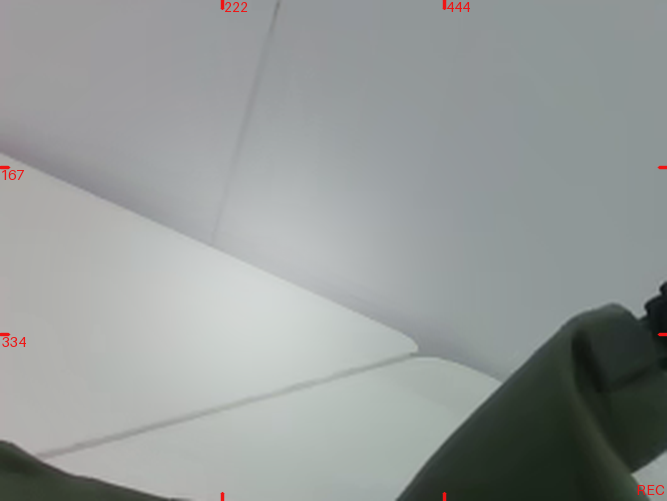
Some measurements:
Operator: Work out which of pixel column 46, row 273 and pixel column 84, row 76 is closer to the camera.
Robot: Pixel column 46, row 273
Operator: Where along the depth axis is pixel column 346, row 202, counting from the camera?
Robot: 0.965 metres
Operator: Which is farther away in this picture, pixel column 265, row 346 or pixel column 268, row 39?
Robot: Pixel column 268, row 39
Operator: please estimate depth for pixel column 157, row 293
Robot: 0.873 metres
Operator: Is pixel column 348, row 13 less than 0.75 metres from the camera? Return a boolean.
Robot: False
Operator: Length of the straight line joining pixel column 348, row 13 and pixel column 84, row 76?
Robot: 0.198 metres
